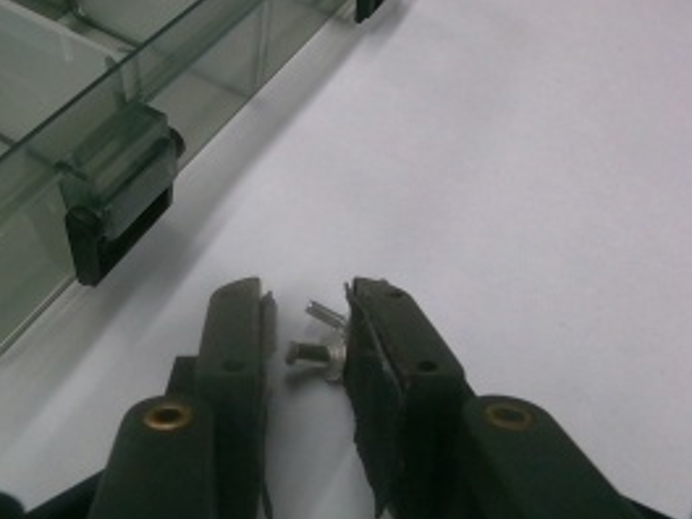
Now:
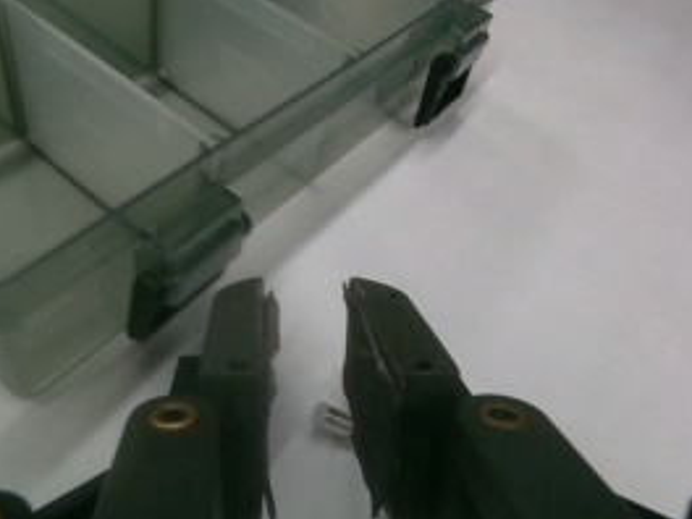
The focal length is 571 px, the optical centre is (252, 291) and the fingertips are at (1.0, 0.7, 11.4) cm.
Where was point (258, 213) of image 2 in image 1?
[199, 136]
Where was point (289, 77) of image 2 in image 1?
out of view
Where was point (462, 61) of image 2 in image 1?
out of view
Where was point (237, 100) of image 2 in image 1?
[155, 20]
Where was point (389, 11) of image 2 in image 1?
out of view
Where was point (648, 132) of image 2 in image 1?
out of view
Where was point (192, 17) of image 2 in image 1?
out of view
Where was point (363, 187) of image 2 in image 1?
[310, 94]
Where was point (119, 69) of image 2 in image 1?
[20, 3]
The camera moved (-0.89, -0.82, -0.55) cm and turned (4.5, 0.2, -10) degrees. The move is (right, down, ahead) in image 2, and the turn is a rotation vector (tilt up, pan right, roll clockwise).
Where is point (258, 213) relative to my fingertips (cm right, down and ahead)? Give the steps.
Same point in image 1: (199, 136)
Lens distortion: small
With the camera's turn undone = (199, 136) rotated by (-4.5, -0.2, 10) degrees = (221, 176)
Shift in x = 221 - 258 = -37 px
Pixels from centre = 221 - 252 = -31 px
Depth = (focal length × move right - pixels from centre × move ahead) / shift = (571 × (-0.89) - (-31) × (-0.55)) / (-37) = (-508.19 - 17.05) / (-37) = -525.24 / (-37) = 14.2 cm
Right of the camera = (x - centre x) × depth / focal length = (258 - 252) × 14.2 / 571 = 0.1 cm
Down from the camera = (y - centre y) × depth / focal length = (213 - 291) × 14.2 / 571 = -1.9 cm
From the fingertips = (right, down, depth) - fingertips = (0.1, -1.9, 14.2) - (1.0, 0.7, 11.4) = (-0.9, -2.6, 2.8) cm
Would closing now pinch that exact spot? no
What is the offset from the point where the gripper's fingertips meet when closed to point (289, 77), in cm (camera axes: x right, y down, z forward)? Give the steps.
Same point in image 1: out of view, so can't triangulate
Estimated depth ≈ 14.6 cm
Right of the camera = (x - centre x) × depth / focal length = (289 - 252) × 14.6 / 571 = 0.9 cm
Down from the camera = (y - centre y) × depth / focal length = (77 - 291) × 14.6 / 571 = -5.5 cm
From the fingertips = (right, down, depth) - fingertips = (0.9, -5.5, 14.6) - (1.0, 0.7, 11.4) = (-0.1, -6.2, 3.2) cm
Would closing now pinch that exact spot? no
